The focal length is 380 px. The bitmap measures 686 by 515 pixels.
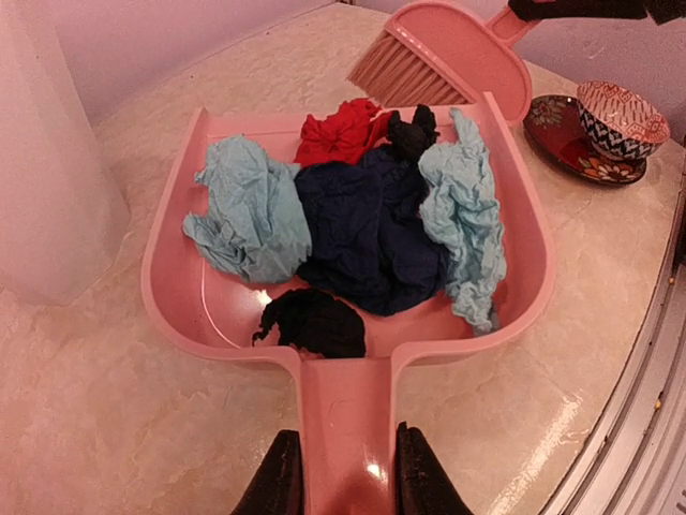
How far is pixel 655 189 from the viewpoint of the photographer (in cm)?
32.4

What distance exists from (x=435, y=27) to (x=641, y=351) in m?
0.288

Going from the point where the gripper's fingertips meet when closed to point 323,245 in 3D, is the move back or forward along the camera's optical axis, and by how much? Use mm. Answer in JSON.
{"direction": "forward", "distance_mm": 31}

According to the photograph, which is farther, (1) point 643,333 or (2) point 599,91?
(2) point 599,91

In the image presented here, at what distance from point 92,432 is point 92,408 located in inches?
0.82

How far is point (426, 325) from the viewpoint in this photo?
129 mm

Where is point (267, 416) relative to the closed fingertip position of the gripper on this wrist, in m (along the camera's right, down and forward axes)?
(-0.053, 0.056, 0.143)

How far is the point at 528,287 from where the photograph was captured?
0.112m

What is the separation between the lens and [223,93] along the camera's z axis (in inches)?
18.80

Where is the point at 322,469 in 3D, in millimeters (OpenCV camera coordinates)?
(-5, 45, 73)

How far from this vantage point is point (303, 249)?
0.414 feet

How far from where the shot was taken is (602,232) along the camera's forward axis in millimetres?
298

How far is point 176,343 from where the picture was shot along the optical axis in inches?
3.94

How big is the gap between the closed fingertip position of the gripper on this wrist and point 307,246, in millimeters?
65

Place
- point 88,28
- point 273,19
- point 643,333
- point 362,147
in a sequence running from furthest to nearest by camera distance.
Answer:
point 273,19 > point 88,28 > point 643,333 > point 362,147

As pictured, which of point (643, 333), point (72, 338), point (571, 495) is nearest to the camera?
point (571, 495)

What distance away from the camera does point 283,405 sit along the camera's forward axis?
0.791 ft

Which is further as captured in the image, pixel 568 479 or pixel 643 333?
pixel 643 333

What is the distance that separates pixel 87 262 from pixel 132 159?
0.180 meters

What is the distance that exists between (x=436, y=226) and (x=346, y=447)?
7.4 centimetres

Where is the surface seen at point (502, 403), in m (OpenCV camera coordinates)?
(0.106, 0.098, 0.227)

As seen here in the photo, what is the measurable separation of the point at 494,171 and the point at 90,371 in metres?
0.326

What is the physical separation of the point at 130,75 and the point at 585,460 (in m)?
0.744

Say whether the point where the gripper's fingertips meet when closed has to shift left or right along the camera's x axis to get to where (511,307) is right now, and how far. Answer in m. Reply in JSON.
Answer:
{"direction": "right", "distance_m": 0.055}

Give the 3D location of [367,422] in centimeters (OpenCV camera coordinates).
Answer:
(0.5, 3.8, 8.3)

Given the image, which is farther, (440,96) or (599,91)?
(599,91)

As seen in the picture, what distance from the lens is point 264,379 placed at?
0.253m
